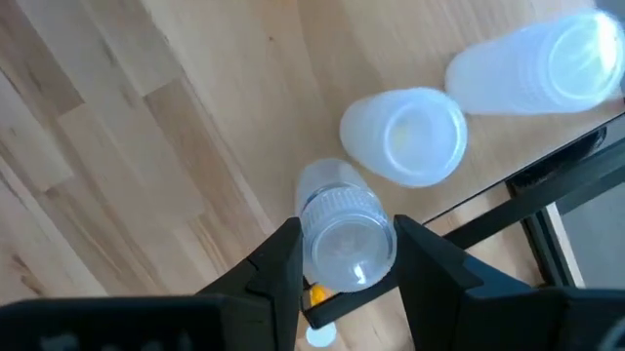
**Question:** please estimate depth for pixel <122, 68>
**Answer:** 27.6 cm, roughly.

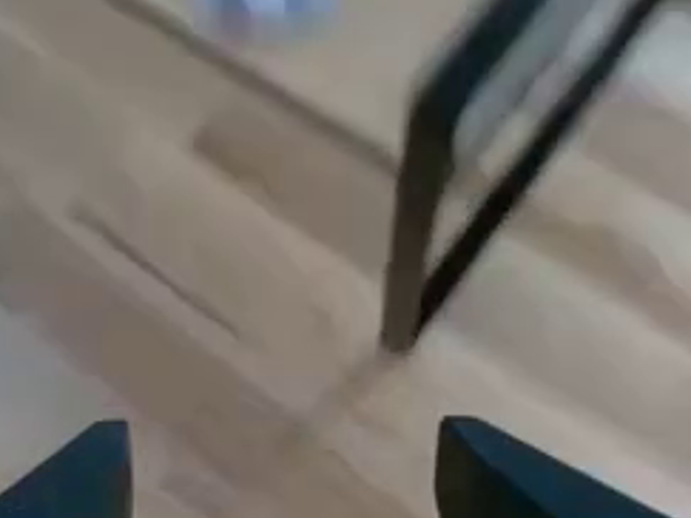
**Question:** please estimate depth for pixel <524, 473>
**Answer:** 9.0 cm, roughly.

